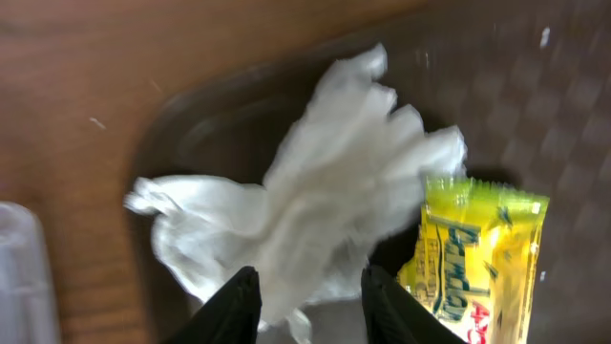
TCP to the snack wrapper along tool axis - 2.1 centimetres
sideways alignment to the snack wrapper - 6.4 centimetres to the right
